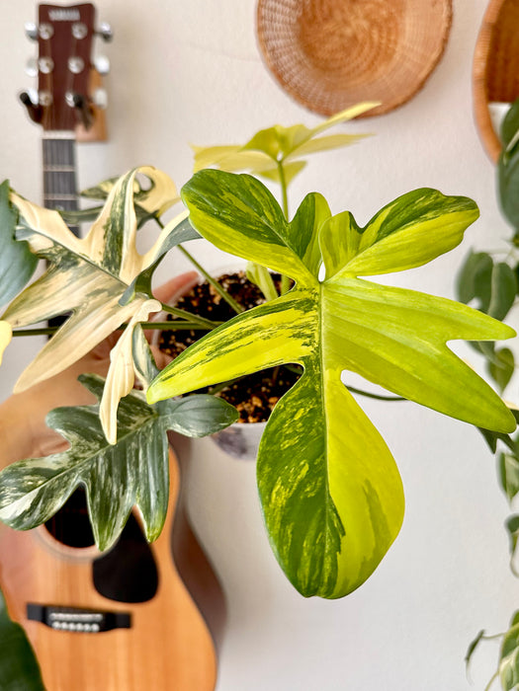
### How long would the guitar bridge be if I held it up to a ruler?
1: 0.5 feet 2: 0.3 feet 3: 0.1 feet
1

